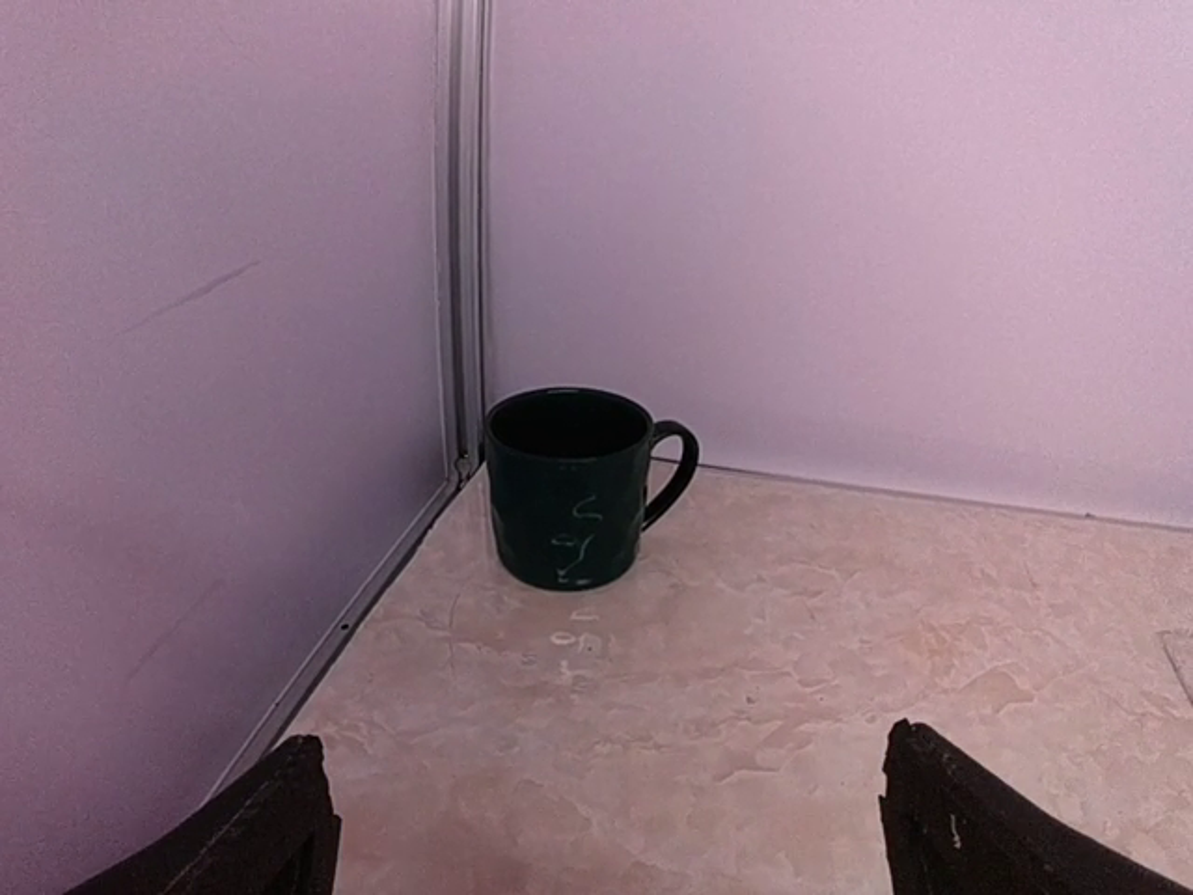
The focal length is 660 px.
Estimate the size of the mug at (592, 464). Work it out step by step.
Physical size ≈ 11.0 cm
Endpoints: (588, 388), (600, 586)
Size in the image = √((600 − 588)² + (586 − 388)²) = 198 px
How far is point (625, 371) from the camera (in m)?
0.492
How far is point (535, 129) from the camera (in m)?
0.426
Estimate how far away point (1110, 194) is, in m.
0.351
